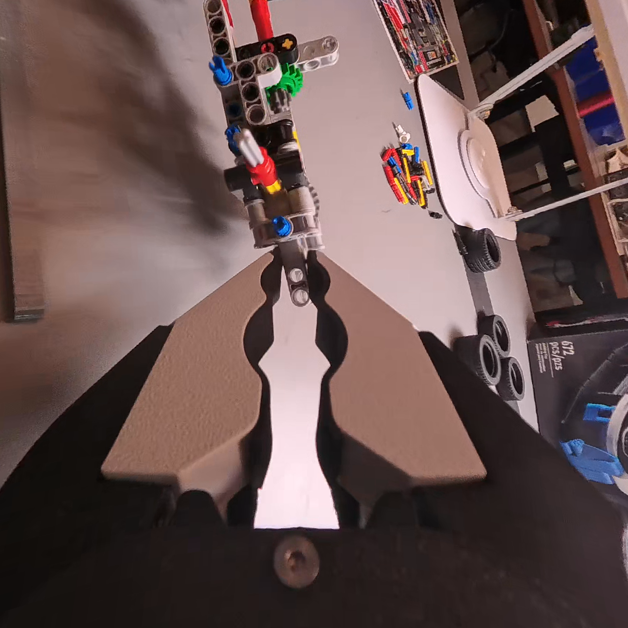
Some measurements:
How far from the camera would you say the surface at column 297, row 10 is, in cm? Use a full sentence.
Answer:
The surface at column 297, row 10 is at a depth of 26.2 cm.
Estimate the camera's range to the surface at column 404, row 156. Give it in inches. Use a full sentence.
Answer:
The estimated depth of the surface at column 404, row 156 from the camera is 13.1 in.
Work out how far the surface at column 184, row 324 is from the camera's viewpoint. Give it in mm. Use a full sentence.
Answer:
From the viewpoint of this photo, the surface at column 184, row 324 is 95 mm away.
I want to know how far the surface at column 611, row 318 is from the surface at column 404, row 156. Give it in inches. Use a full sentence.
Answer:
The straight-line distance between the surface at column 611, row 318 and the surface at column 404, row 156 is 12.5 in.
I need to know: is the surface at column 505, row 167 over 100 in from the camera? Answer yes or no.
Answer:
no
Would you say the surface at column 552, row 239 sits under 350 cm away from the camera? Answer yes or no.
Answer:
yes
